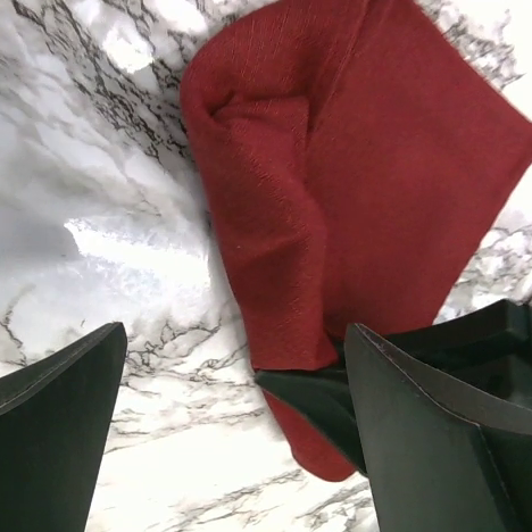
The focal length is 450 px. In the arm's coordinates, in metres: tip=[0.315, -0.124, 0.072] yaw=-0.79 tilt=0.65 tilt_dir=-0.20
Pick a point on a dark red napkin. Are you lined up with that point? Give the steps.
Dark red napkin: at (359, 156)
Spot straight below the gripper: (166, 265)
Offset right in the picture ≈ 0.101 m
Offset up in the picture ≈ 0.034 m
Picture right, in the arm's axes = (cos(yaw), sin(yaw)) = (cos(-0.79), sin(-0.79)) = (0.704, -0.710)
Picture up, in the arm's axes = (-sin(yaw), cos(yaw)) = (0.710, 0.704)
Move = offset right · picture right + offset up · picture up = 0.101 · (0.704, -0.710) + 0.034 · (0.710, 0.704) = (0.095, -0.048) m
Goal = tip + move = (0.315, -0.124) + (0.095, -0.048) = (0.410, -0.172) m
Length of the move = √(0.095² + (-0.048)²) = 0.106 m
Lined up (within 0.02 m)? 0.106 ≥ 0.02, so no
